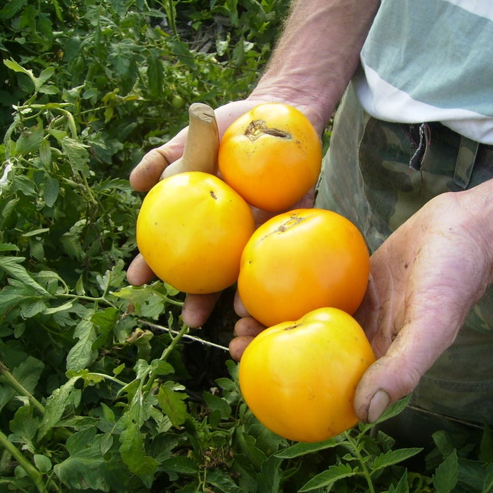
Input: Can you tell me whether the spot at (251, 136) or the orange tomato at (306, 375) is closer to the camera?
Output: The orange tomato at (306, 375).
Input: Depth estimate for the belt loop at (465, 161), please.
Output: About 75.1cm.
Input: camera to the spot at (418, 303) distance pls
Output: About 63.4cm.
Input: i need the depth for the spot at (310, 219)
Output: About 70.8cm.
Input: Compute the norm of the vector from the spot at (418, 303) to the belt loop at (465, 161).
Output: About 16.8cm.
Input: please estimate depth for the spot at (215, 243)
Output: About 72.0cm.
